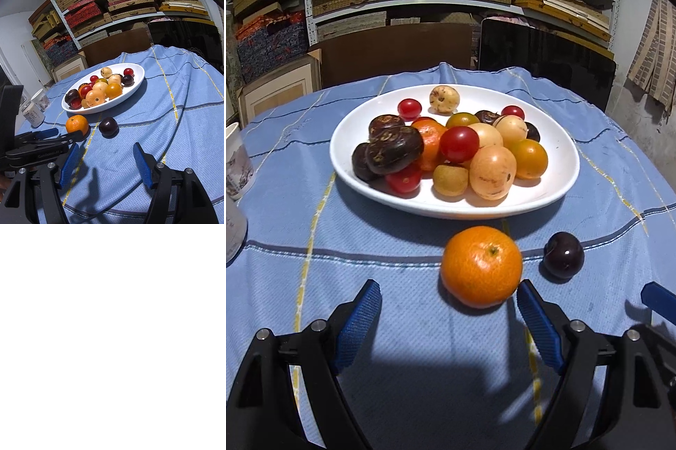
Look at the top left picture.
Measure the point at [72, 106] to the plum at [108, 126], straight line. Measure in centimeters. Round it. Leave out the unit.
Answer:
14
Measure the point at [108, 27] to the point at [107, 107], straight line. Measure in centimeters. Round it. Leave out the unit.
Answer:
131
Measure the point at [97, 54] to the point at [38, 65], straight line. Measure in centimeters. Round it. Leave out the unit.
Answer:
94
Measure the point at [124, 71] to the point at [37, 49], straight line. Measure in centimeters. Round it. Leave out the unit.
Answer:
172
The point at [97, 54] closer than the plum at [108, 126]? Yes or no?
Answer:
no
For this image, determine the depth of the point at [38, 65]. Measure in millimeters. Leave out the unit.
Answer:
1227
